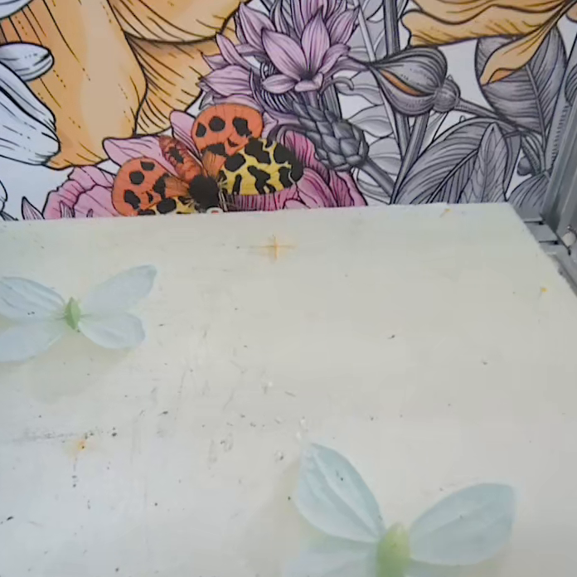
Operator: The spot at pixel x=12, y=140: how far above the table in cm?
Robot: 4.7 centimeters
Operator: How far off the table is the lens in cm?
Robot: 22.9 centimeters
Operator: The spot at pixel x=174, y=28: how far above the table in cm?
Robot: 11.9 centimeters
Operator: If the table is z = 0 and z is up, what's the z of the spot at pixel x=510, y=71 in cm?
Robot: 9.0 centimeters
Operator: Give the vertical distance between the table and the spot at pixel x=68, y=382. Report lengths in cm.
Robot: 0.0 centimeters
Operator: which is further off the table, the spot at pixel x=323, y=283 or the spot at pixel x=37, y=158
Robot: The spot at pixel x=37, y=158
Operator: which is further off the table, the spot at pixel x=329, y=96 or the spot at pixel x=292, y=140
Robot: The spot at pixel x=329, y=96
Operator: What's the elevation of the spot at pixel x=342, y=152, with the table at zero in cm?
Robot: 3.1 centimeters
